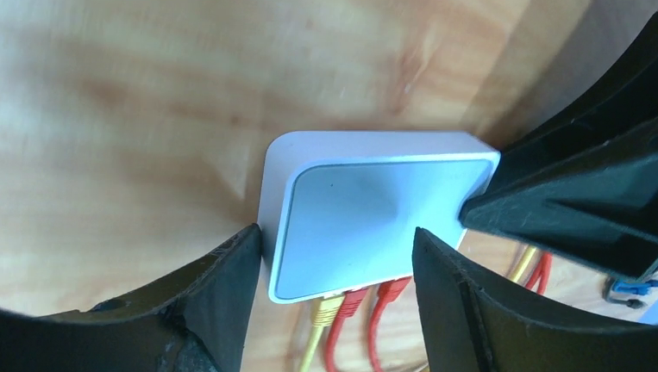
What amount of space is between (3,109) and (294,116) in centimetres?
8.1

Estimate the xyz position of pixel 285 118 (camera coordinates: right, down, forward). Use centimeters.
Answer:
(-1.5, -2.4, 13.5)

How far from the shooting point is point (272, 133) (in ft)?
0.445

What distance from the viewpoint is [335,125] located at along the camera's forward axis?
0.478 feet

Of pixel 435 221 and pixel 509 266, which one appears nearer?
pixel 435 221

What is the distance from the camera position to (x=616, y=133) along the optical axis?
0.173 metres

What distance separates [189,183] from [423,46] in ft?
0.334

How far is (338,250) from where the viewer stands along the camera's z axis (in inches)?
5.97

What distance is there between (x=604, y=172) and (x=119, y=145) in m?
0.177

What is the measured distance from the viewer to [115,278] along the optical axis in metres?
0.141

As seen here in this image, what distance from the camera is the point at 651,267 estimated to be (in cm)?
15.4

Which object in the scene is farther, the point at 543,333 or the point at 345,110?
the point at 345,110

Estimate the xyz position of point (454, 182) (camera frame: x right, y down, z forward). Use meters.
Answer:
(0.055, -0.001, 0.162)

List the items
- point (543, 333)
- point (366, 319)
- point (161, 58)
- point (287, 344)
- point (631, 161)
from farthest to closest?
point (366, 319)
point (287, 344)
point (631, 161)
point (161, 58)
point (543, 333)

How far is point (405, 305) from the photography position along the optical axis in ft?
0.818

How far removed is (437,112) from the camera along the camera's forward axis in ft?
0.541

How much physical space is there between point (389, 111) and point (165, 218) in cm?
9.6
